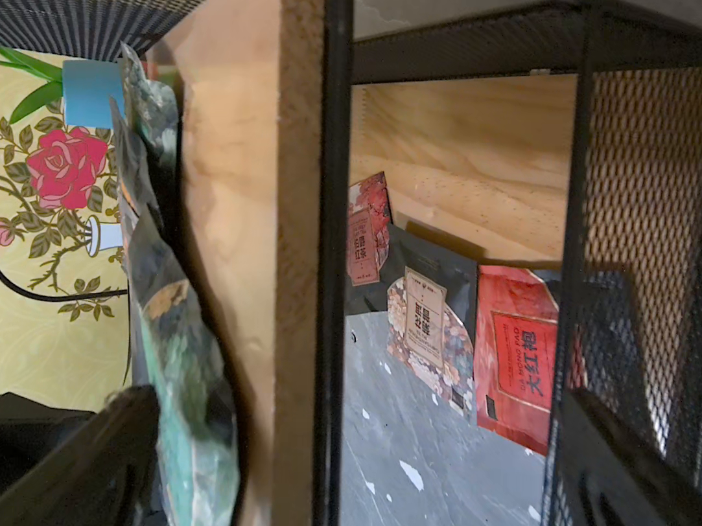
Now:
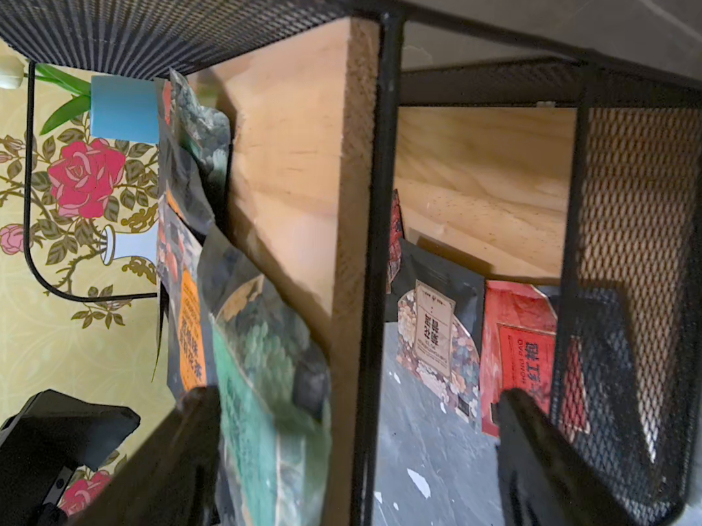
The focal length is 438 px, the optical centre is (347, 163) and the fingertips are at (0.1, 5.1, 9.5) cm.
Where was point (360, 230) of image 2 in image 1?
[308, 217]
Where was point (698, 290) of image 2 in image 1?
out of view
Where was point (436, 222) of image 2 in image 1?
[425, 205]
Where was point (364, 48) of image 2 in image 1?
out of view
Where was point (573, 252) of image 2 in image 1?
[576, 232]
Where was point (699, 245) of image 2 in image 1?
out of view
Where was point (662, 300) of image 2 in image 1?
[674, 283]
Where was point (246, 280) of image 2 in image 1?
[171, 281]
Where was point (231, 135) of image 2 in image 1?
[179, 111]
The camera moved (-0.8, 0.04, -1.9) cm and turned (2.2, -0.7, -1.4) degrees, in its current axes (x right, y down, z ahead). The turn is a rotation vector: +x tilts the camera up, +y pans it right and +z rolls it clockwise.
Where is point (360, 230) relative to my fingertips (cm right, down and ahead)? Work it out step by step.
Same point in image 1: (308, 217)
Lens distortion: small
With the camera's turn undone = (308, 217) rotated by (-2.2, 0.7, 1.4) degrees = (312, 233)
Parallax in x = 312 - 360 = -48 px
Pixels from centre = 312 - 347 = -35 px
Depth = (focal length * move right - pixels from centre * move ahead) / parallax = (438 * (-0.8) - (-35) * (-1.9)) / (-48) = (-350.4 - 66.5) / (-48) = -416.9 / (-48) = 8.7 cm
Right of the camera = (x - centre x) * depth / focal length = (360 - 347) * 8.7 / 438 = 0.3 cm
Down from the camera = (y - centre y) * depth / focal length = (230 - 163) * 8.7 / 438 = 1.3 cm
Offset = (right, down, depth) - fingertips = (0.3, 1.3, 8.7) - (0.1, 5.1, 9.5) = (0.2, -3.8, -0.8) cm
Between the fingers? no
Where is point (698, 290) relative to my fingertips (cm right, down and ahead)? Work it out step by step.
Same point in image 1: out of view, so can't triangulate
Depth: about 17.0 cm
Right of the camera: about 13.6 cm
Down from the camera: about 4.6 cm
Offset = (right, down, depth) - fingertips = (13.6, 4.6, 17.0) - (0.1, 5.1, 9.5) = (13.5, -0.5, 7.5) cm
Between the fingers? no
